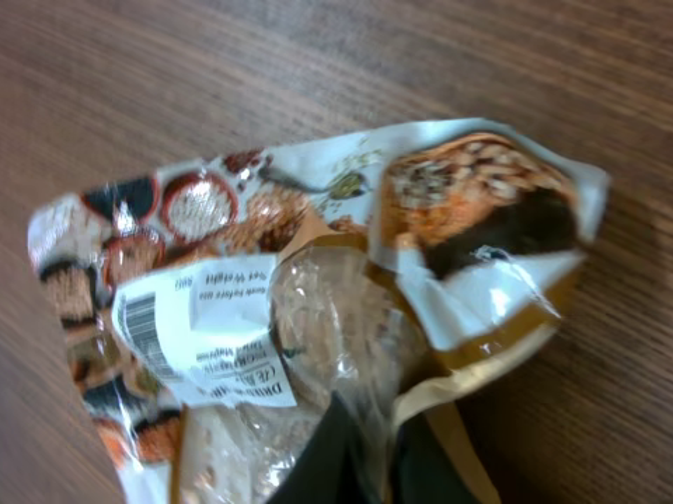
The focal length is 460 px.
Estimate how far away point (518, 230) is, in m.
0.089
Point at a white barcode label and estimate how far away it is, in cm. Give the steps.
Position in the image: (189, 310)
Endpoints: (191, 265), (210, 403)
Size in the image = √((210 − 191)² + (403 − 265)²) = 139 px
Physical size ≈ 3.6 cm
Distance = focal length × physical size ÷ size in the image = 460 × 3.6 ÷ 139 = 11.9 cm
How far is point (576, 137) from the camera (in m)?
0.102
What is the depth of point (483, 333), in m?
0.090
